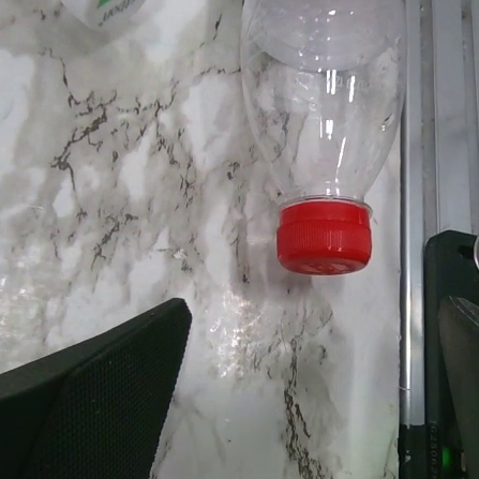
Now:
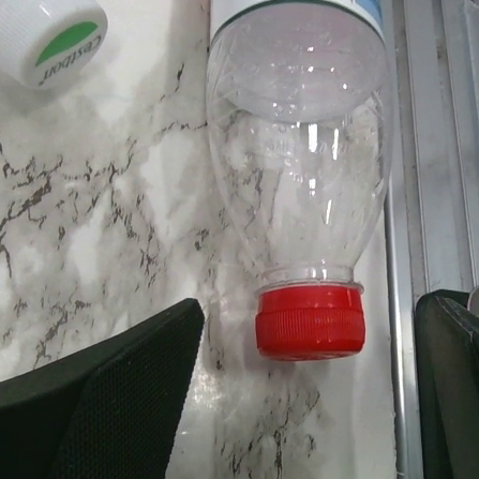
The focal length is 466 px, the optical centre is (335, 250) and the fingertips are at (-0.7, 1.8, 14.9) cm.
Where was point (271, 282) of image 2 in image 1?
[291, 200]
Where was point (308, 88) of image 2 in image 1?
[333, 41]
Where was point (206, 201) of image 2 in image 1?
[238, 138]
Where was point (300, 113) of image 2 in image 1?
[324, 62]
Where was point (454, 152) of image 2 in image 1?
[472, 108]
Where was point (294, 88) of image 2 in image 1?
[320, 40]
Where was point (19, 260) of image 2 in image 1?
[81, 177]
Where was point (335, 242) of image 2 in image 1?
[348, 171]
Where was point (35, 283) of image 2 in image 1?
[93, 196]
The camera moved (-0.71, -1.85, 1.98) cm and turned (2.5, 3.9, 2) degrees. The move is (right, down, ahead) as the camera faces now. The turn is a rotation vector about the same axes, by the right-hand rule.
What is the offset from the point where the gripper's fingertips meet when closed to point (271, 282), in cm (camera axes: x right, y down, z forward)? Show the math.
Match in image 1: (291, 200)
Lens distortion: small
Corrected for the turn = (291, 200) rotated by (-2.5, -3.9, -2) degrees = (258, 222)
Parallax in y = 222 - 282 = -60 px
Pixels from centre = 222 - 250 = -28 px
Depth = (focal length × move down - pixels from centre × move ahead) / parallax = (466 × (-1.85) - (-28) × 1.98) / (-60) = (-862.1 - (-55.44)) / (-60) = -806.66 / (-60) = 13.4 cm
Right of the camera = (x - centre x) × depth / focal length = (271 - 335) × 13.4 / 466 = -1.8 cm
Down from the camera = (y - centre y) × depth / focal length = (282 - 250) × 13.4 / 466 = 0.9 cm
From the fingertips = (right, down, depth) - fingertips = (-1.8, 0.9, 13.4) - (-0.7, 1.8, 14.9) = (-1.1, -0.9, -1.5) cm
Between the fingers? maybe
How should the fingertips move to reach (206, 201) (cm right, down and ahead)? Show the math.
Match in image 1: (238, 138)
Lens distortion: small
Corrected for the turn = (238, 138) rotated by (-2.5, -3.9, -2) degrees = (202, 162)
Parallax in y = 162 - 201 = -39 px
Pixels from centre = 162 - 250 = -88 px
Depth = (focal length × move down - pixels from centre × move ahead) / parallax = (466 × (-1.85) - (-88) × 1.98) / (-39) = (-862.1 - (-174.24)) / (-39) = -687.86 / (-39) = 17.6 cm
Right of the camera = (x - centre x) × depth / focal length = (206 - 335) × 17.6 / 466 = -4.9 cm
Down from the camera = (y - centre y) × depth / focal length = (201 - 250) × 17.6 / 466 = -1.9 cm
From the fingertips = (right, down, depth) - fingertips = (-4.9, -1.9, 17.6) - (-0.7, 1.8, 14.9) = (-4.2, -3.7, 2.7) cm
Between the fingers? no
